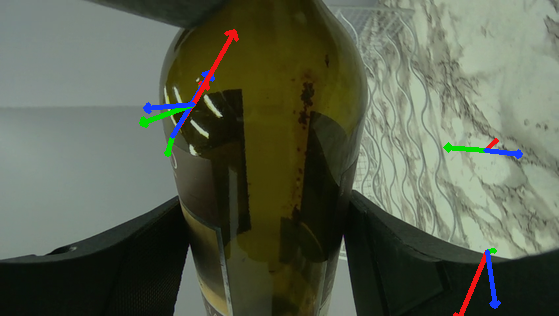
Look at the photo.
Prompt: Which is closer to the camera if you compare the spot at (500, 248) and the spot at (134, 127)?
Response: the spot at (500, 248)

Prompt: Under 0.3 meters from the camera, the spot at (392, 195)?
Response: nope

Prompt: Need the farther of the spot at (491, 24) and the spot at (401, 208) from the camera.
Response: the spot at (401, 208)

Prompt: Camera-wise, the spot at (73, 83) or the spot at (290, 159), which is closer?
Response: the spot at (290, 159)

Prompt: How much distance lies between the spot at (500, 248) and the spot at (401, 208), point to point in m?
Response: 0.188 meters

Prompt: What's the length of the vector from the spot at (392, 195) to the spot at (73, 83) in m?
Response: 0.759 meters

